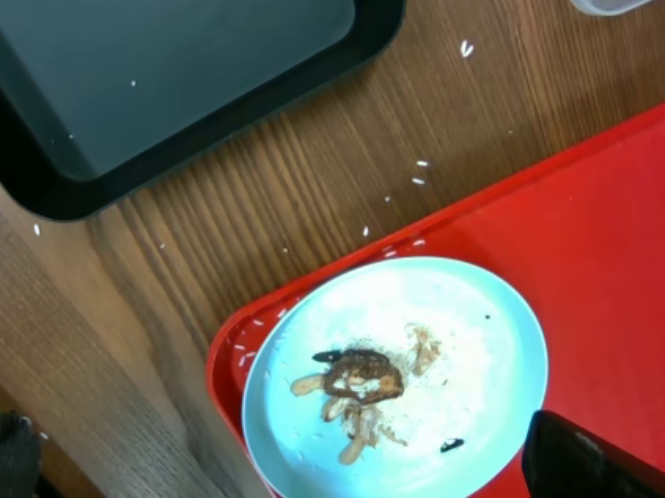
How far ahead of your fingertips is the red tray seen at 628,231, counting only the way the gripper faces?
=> 21.0cm
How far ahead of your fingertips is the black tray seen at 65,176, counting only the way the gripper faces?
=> 17.2cm
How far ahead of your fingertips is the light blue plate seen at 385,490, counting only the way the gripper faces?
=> 16.3cm
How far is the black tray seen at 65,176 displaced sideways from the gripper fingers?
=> 10.6cm left
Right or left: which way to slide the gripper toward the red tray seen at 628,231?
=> right
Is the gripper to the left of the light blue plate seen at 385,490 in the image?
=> yes
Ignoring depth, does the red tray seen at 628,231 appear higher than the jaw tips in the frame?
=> yes
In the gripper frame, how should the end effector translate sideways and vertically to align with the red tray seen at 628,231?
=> 20.9cm right, then 4.8cm down
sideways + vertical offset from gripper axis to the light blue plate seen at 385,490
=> 7.0cm right, then 21.4cm down
